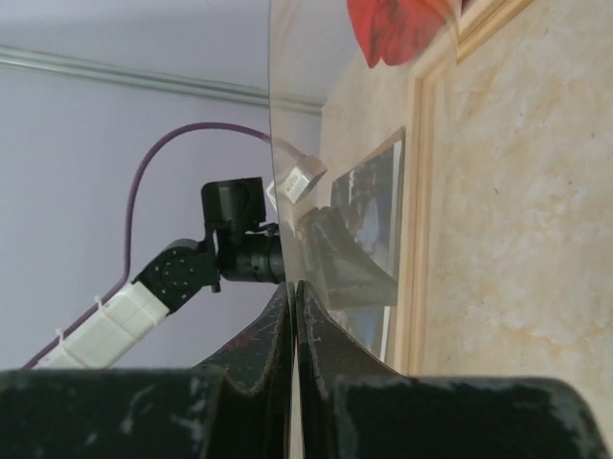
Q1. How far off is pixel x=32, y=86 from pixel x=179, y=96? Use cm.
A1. ~29.3 centimetres

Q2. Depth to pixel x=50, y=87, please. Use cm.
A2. ~85.6 centimetres

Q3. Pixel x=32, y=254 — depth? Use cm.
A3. ~80.6 centimetres

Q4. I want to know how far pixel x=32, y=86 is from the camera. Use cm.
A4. ~84.8 centimetres

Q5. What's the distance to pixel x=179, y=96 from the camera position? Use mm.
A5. ~918 millimetres

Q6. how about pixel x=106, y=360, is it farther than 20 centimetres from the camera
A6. yes

